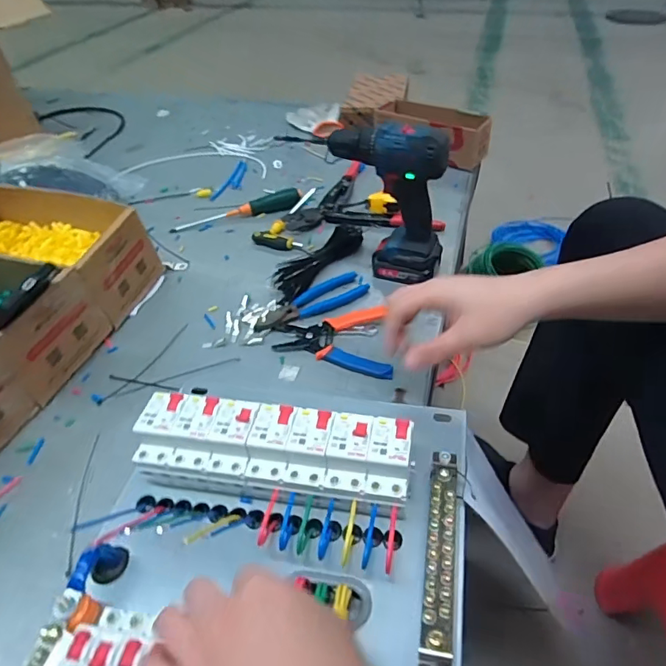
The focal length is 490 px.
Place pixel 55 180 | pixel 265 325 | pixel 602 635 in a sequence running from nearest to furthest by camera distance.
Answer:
pixel 265 325 < pixel 602 635 < pixel 55 180

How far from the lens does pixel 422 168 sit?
0.580m

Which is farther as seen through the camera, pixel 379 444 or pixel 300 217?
pixel 300 217

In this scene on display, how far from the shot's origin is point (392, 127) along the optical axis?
57.1 centimetres

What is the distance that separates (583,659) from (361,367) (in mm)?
564

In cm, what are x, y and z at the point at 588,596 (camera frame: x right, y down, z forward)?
(40.1, 40.6, 76.7)

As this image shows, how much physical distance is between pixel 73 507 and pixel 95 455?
2.07 inches

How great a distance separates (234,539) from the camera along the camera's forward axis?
17.61 inches

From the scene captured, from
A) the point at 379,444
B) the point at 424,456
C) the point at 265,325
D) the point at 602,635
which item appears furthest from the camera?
the point at 602,635

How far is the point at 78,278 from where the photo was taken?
0.609 meters

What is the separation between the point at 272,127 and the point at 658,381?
0.950 m

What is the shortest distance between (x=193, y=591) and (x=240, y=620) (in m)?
0.052

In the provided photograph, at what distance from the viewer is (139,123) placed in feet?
4.129

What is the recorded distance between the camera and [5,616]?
46.1cm

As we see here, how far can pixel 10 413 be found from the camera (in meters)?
0.565

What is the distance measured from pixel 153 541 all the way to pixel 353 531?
17.5cm

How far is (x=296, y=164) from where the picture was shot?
3.247 feet

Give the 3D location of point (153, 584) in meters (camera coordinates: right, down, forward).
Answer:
(-0.143, 0.201, 0.430)

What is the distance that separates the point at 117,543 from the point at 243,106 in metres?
1.050

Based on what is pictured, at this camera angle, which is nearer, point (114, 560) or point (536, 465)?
point (114, 560)

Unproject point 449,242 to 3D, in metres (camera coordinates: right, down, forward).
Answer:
(0.184, -0.145, 0.745)

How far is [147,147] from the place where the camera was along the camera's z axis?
1.193 metres
